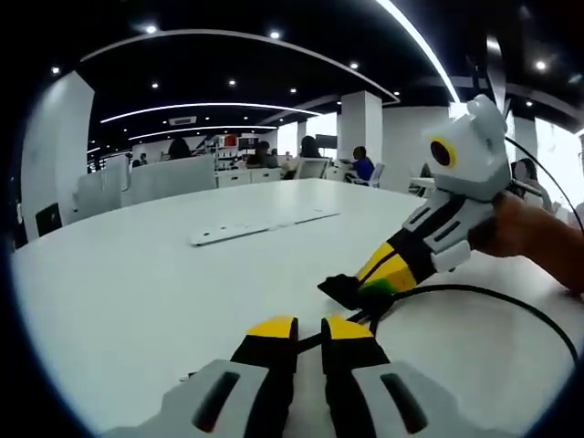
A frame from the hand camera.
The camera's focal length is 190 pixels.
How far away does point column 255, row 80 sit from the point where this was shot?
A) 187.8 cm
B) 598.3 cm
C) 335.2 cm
C) 335.2 cm
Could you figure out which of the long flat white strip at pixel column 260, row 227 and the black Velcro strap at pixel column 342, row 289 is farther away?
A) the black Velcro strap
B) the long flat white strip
B) the long flat white strip
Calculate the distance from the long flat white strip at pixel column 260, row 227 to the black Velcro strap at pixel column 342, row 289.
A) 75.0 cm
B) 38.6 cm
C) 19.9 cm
C) 19.9 cm
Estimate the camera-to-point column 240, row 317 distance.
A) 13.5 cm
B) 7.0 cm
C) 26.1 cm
A) 13.5 cm
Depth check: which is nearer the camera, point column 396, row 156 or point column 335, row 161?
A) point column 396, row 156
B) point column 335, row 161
B) point column 335, row 161
